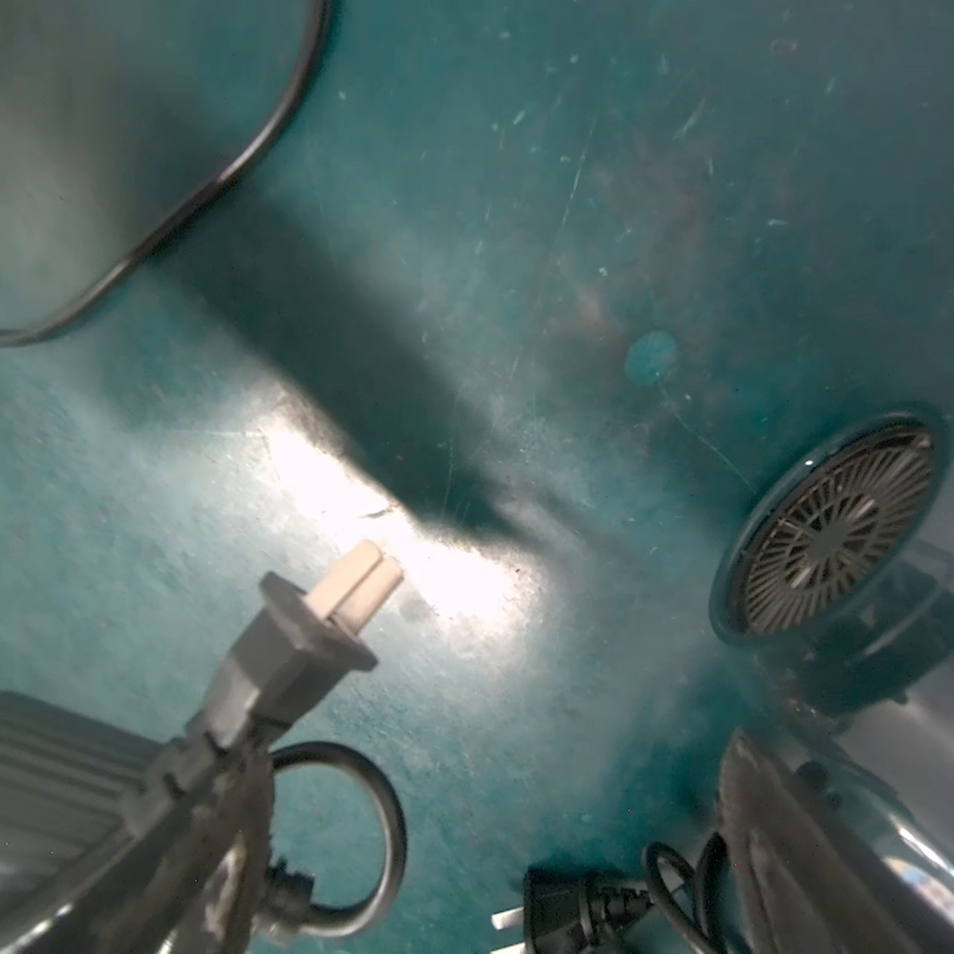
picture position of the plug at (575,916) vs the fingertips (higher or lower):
lower
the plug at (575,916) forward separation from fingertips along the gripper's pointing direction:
4.0 centimeters
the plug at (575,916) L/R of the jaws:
right
